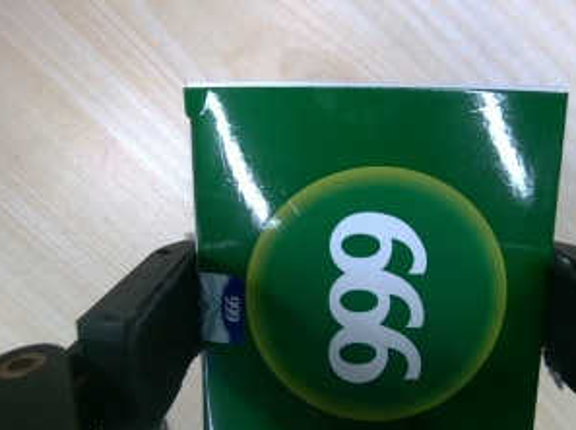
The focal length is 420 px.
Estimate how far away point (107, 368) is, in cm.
6.3
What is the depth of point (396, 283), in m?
0.080
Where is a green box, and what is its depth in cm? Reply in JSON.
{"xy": [377, 188], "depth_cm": 7.7}
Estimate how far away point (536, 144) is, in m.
0.075
